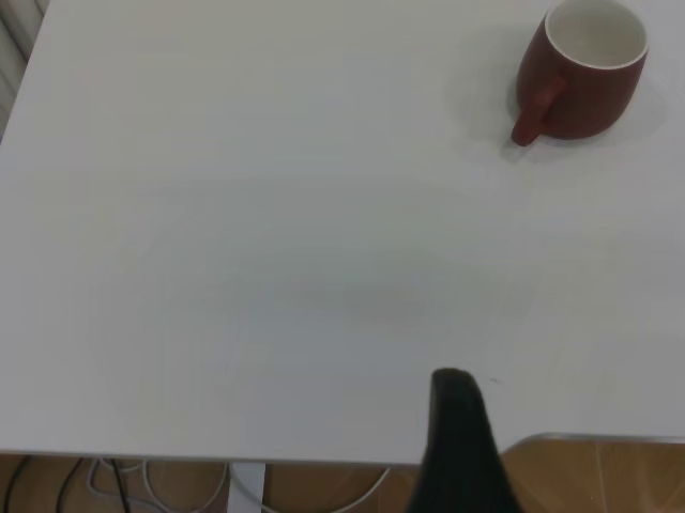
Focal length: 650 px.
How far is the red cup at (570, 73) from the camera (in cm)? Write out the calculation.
Physical size ~ 8.9 cm
Edges: (524, 58), (631, 94)
Size in pixels = sqrt((631 - 524)**2 + (94 - 58)**2) = 113 px
Distance from the camera = focal length * physical size / size in pixels = 650 * 8.9 / 113 = 51.2 cm
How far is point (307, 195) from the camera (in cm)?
54.9
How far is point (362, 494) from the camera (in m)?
1.404
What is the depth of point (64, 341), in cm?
49.7
